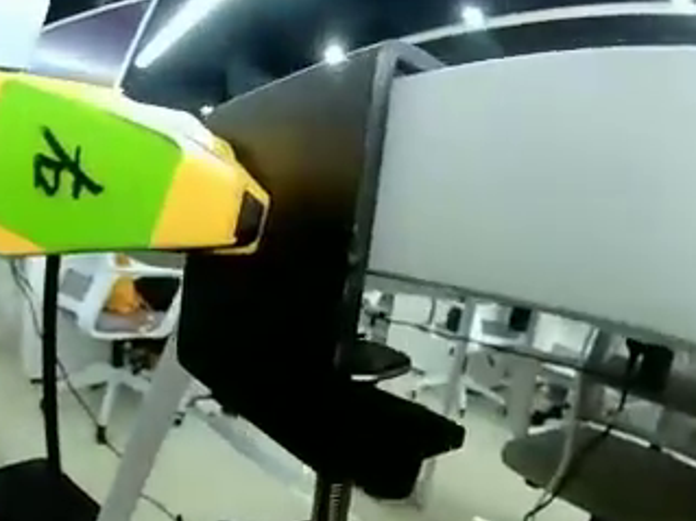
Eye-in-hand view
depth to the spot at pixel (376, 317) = 373 centimeters
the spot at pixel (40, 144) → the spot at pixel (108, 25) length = 91 centimeters
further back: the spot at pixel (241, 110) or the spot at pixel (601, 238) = The spot at pixel (241, 110)
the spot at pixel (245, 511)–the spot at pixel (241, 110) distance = 130 centimeters
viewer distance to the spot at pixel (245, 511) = 112 centimeters
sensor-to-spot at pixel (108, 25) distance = 72 centimeters
